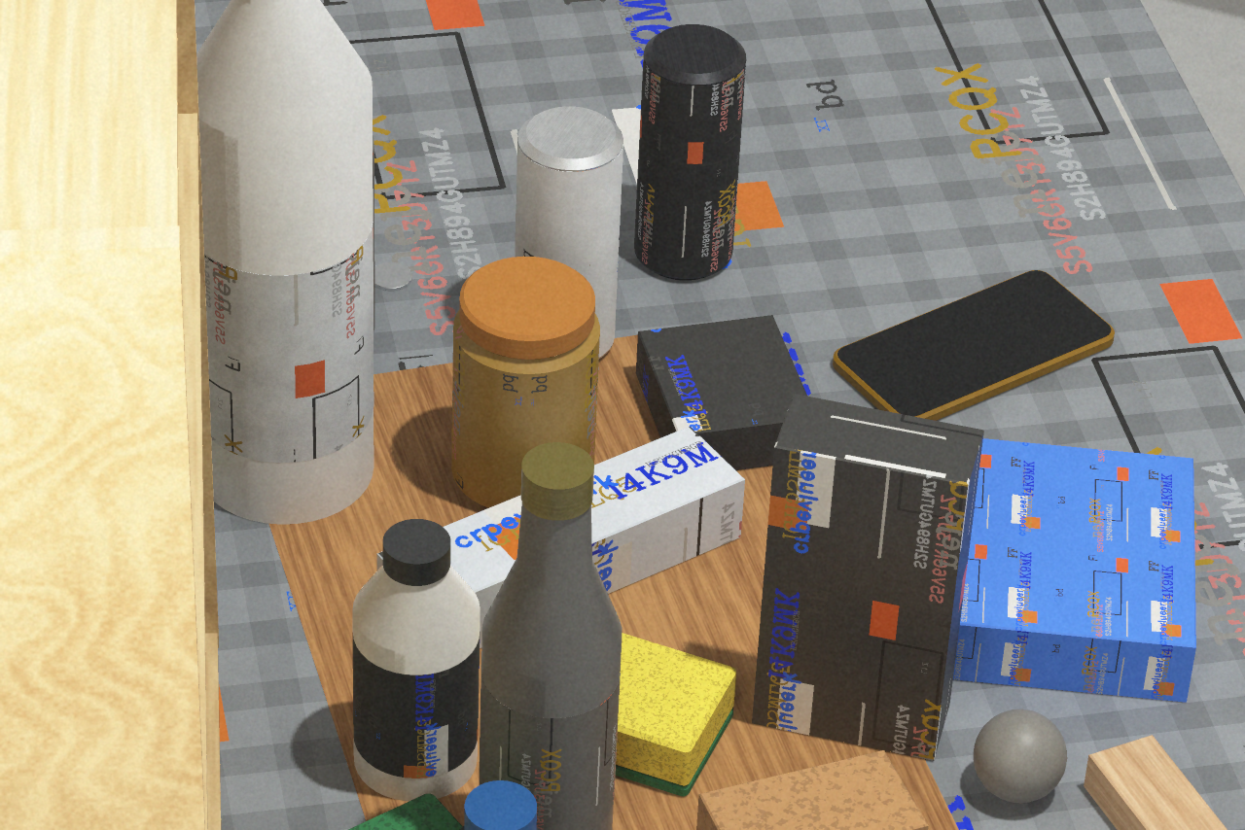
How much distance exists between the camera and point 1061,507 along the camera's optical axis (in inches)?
75.55

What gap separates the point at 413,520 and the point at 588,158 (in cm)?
28.5

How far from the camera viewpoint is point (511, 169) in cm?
217.7

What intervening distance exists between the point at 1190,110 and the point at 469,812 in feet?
2.63

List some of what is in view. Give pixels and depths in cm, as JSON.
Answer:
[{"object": "bottle", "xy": [553, 654], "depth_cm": 166.3}, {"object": "ball", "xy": [1019, 755], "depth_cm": 178.7}]

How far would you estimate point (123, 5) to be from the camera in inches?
47.35

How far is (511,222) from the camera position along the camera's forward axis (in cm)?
214.0

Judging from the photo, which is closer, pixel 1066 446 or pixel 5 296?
pixel 5 296

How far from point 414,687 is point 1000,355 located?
1.453 ft

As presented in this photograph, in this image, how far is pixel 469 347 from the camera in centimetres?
190.0

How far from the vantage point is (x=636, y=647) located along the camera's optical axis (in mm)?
1839

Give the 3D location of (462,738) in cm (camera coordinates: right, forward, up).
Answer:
(-7.2, 178.9, -14.6)

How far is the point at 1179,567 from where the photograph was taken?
74.37 inches

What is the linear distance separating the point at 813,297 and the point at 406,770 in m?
0.43

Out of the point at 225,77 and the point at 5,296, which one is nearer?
the point at 5,296

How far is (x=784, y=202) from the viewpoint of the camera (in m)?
2.16

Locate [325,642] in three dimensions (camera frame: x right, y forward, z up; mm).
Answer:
(-141, 1880, -108)

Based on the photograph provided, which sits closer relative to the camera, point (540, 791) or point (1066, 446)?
point (540, 791)
